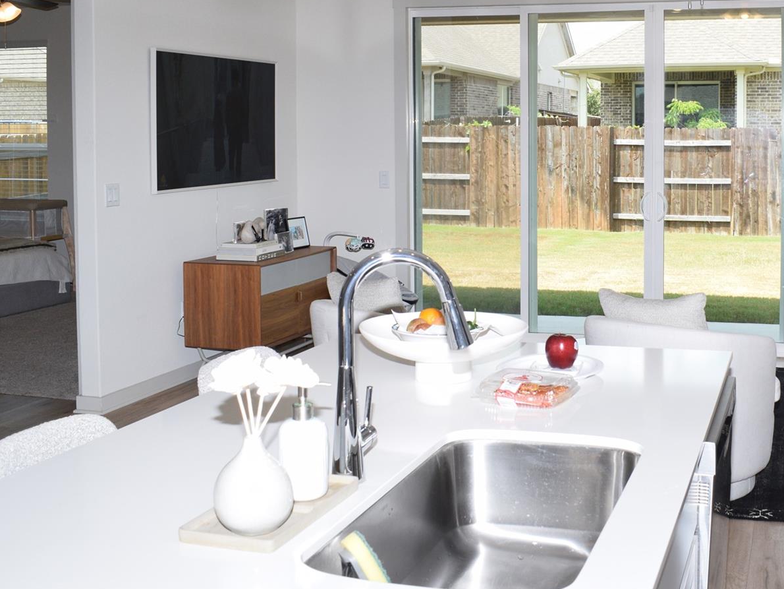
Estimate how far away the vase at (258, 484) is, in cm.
164.3
